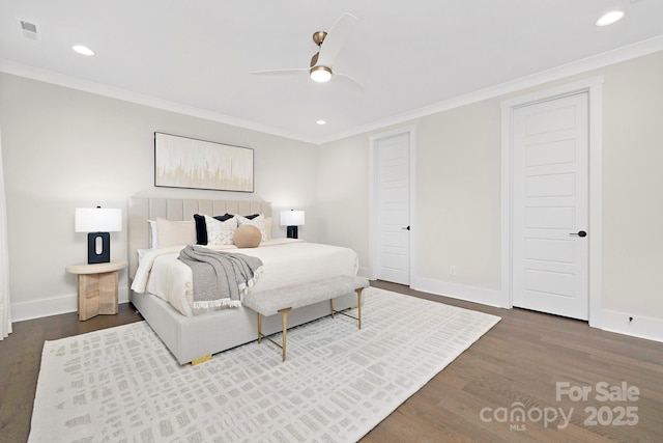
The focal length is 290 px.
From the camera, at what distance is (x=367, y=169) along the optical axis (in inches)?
197

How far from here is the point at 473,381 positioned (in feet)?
6.39

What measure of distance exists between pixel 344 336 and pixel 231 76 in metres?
3.00

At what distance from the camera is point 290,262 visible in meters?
2.77

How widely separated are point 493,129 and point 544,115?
1.67 feet

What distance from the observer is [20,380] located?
6.30 ft

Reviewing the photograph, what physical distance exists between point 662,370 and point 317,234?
4.75m

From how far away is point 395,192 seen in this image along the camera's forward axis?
15.4 ft

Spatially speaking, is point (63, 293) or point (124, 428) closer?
point (124, 428)

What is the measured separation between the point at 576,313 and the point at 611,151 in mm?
1686

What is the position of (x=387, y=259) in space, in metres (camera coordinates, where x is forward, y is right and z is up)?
(4.81, 0.95, -0.65)

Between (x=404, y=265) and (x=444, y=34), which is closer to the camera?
(x=444, y=34)

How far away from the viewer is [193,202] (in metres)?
4.08

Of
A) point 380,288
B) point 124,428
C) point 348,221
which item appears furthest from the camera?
point 348,221

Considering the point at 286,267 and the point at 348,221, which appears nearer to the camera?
the point at 286,267

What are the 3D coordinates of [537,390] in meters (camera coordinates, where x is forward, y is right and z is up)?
(1.84, 1.33, -1.09)

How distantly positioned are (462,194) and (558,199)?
103 cm

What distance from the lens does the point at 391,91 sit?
3.61m

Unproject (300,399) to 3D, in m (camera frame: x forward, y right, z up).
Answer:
(1.74, -0.19, -1.08)

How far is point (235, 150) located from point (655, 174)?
4924mm

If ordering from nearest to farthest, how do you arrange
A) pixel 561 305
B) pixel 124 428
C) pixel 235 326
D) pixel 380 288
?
pixel 124 428 → pixel 235 326 → pixel 561 305 → pixel 380 288

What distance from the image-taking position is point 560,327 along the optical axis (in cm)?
288

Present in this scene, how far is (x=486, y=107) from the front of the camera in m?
3.61
